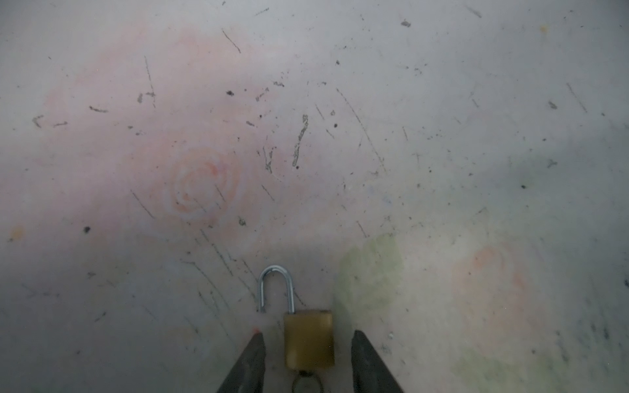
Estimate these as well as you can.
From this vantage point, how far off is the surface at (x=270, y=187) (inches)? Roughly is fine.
4 in

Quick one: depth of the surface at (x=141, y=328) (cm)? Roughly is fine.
10 cm

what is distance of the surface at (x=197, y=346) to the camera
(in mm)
99 mm

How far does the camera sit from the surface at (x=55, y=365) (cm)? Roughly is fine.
10 cm

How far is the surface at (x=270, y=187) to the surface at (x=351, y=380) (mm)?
91 mm

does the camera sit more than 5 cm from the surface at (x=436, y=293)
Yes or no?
yes

